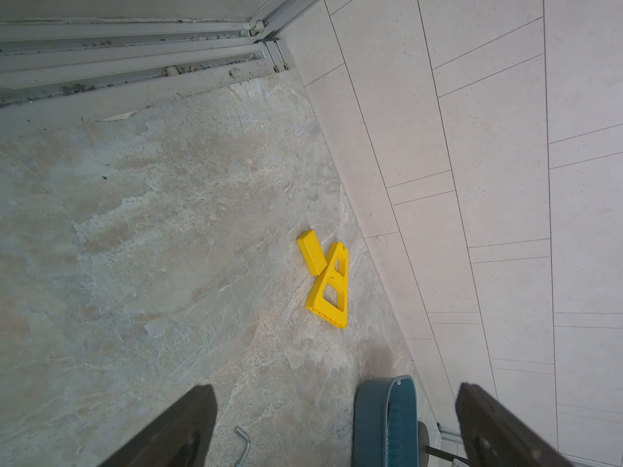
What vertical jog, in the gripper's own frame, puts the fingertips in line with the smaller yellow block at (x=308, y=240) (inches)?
The up/down offset of the smaller yellow block at (x=308, y=240) from the tool axis, in the tool frame, is 3.0 in down.
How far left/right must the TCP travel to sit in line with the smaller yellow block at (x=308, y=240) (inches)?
Taken left-right from the claw, the smaller yellow block at (x=308, y=240) is located 1.7 in to the left.
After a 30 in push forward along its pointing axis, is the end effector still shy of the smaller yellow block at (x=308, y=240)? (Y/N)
N
